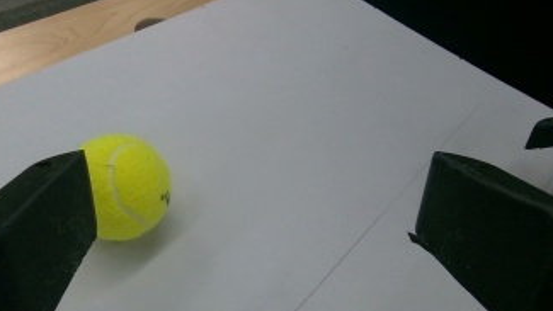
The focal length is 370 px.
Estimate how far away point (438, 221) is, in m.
0.087
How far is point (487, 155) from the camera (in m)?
0.355
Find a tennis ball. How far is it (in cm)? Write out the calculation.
Position in the image: (128, 172)
Edges: (121, 135), (139, 236)
Size in pixels = sqrt((139 - 121)**2 + (236 - 135)**2) = 103 px
Real size ~ 6.1 cm
Distance = focal length * real size / size in pixels = 370 * 6.1 / 103 = 21.9 cm
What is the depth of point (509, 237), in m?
0.069
